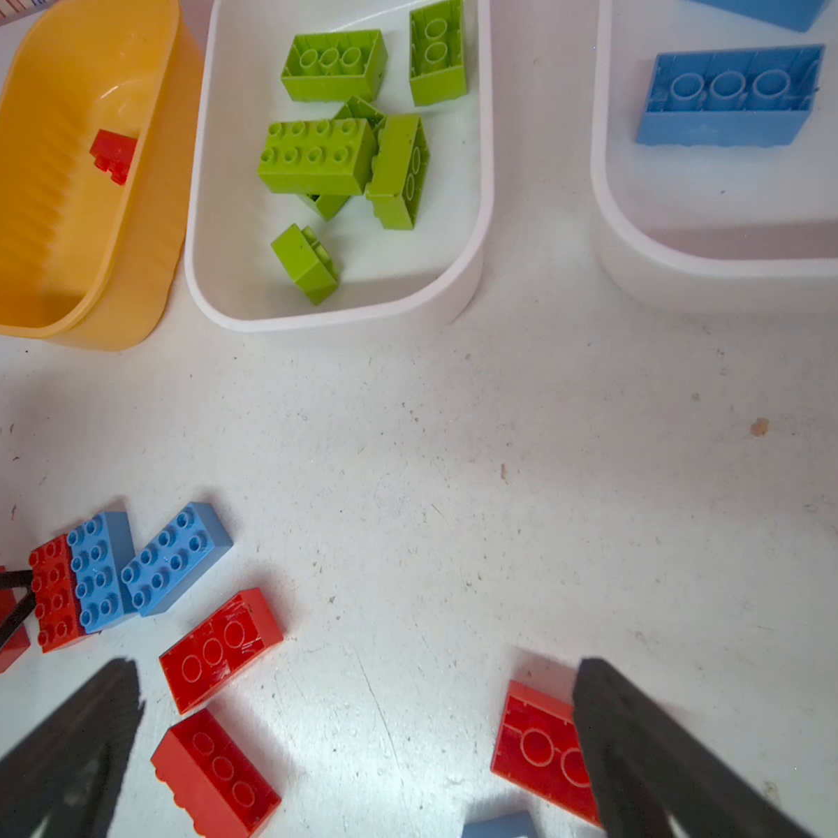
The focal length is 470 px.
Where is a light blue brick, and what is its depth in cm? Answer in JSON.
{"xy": [184, 551], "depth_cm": 27.8}
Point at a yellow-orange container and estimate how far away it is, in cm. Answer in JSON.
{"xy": [67, 246], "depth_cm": 39.3}
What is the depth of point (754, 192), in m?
0.223
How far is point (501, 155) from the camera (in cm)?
27.5
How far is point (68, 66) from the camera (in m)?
0.382
